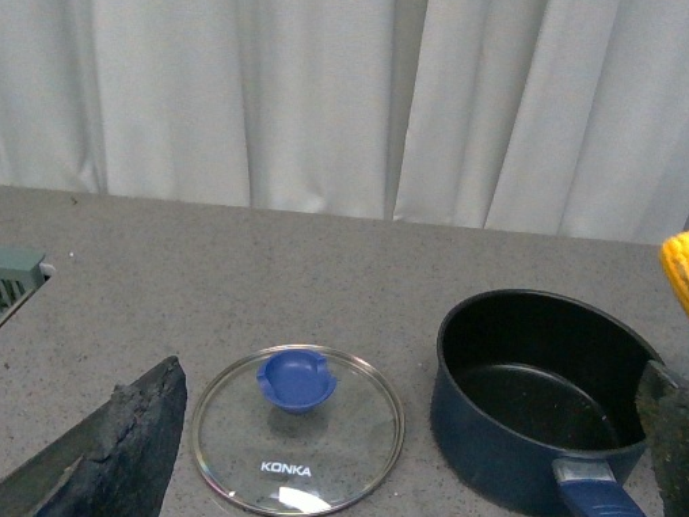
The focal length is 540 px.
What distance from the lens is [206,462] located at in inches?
15.61

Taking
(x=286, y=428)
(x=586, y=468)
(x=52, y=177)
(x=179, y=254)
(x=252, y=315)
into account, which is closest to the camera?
(x=586, y=468)

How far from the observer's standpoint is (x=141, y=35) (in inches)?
25.44

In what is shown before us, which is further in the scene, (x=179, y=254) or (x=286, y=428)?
(x=179, y=254)

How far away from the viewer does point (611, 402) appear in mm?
437

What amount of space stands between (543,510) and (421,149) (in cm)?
44.6

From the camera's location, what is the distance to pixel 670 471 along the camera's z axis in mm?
86

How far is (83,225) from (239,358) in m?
0.332

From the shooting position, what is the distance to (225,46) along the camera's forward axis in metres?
0.642

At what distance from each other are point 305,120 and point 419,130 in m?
0.143

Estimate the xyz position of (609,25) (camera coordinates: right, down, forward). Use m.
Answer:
(0.287, -0.252, 0.583)

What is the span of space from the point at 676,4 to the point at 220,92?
1.709 ft

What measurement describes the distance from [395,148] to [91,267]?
392 millimetres

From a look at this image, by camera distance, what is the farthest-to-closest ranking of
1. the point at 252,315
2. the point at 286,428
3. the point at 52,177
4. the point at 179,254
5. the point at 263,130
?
1. the point at 52,177
2. the point at 263,130
3. the point at 179,254
4. the point at 252,315
5. the point at 286,428

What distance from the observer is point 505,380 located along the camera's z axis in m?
0.479

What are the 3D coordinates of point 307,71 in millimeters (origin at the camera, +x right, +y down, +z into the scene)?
(-44, -222, 652)

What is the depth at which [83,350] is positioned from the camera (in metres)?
0.500

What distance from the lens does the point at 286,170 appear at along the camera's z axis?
726 mm

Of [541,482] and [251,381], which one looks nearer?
[541,482]

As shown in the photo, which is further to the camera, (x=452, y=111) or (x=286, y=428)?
(x=452, y=111)

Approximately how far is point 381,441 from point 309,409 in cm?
7.5

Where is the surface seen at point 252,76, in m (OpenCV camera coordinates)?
(-0.111, -0.220, 0.667)

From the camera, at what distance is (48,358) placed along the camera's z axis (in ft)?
1.601
